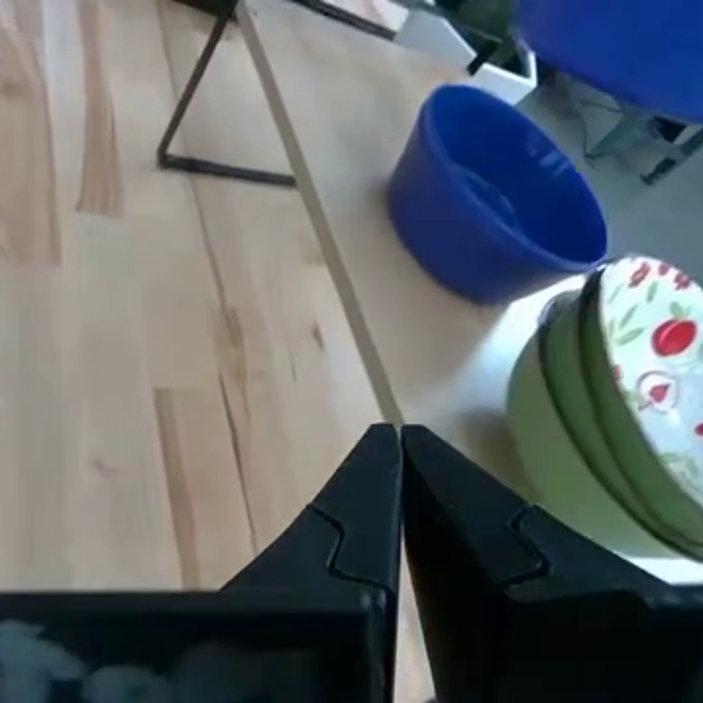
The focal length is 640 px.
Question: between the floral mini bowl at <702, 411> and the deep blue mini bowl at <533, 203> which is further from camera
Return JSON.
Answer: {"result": "deep blue mini bowl"}

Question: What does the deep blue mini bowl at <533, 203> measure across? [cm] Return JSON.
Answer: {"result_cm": 9.6}

